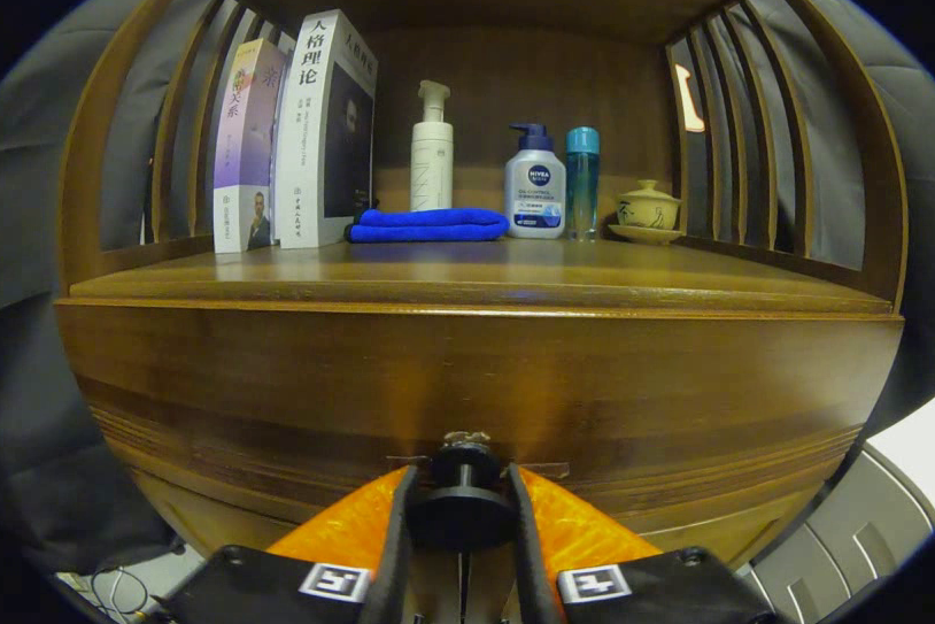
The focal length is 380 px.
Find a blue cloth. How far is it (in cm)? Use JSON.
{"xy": [445, 224], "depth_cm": 30.4}
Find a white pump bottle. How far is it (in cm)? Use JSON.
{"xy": [430, 132], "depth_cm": 32.2}
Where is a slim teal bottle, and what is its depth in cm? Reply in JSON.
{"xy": [582, 140], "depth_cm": 32.6}
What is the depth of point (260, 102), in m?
0.231
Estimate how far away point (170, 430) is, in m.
0.146
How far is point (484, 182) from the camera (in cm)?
43.5
